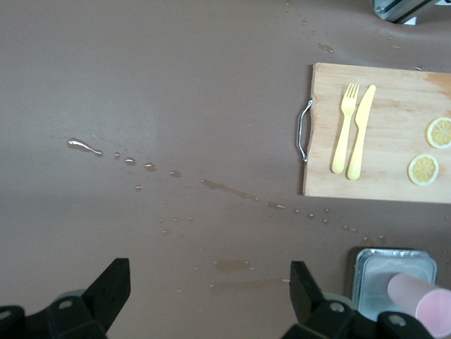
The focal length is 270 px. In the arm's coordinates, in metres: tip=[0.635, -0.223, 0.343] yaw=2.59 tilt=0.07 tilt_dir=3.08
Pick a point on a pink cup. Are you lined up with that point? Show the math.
Pink cup: pixel (423, 300)
Where the gripper would land: (210, 196)
Offset right in the image ≈ 0.322 m
Offset up in the image ≈ -0.155 m
Image right, in the arm's axes = (cos(yaw), sin(yaw)) = (cos(2.59), sin(2.59)) = (-0.852, 0.524)
Image up, in the arm's axes = (-sin(yaw), cos(yaw)) = (-0.524, -0.852)
Move = offset right · image right + offset up · image up = 0.322 · (-0.852, 0.524) + (-0.155) · (-0.524, -0.852) = (-0.193, 0.301) m
New position = tip + move = (0.635, -0.223) + (-0.193, 0.301) = (0.442, 0.078) m
Distance to move = √((-0.193)² + 0.301²) = 0.358 m
Lined up (within 0.02 m)? 0.358 ≥ 0.02, so no
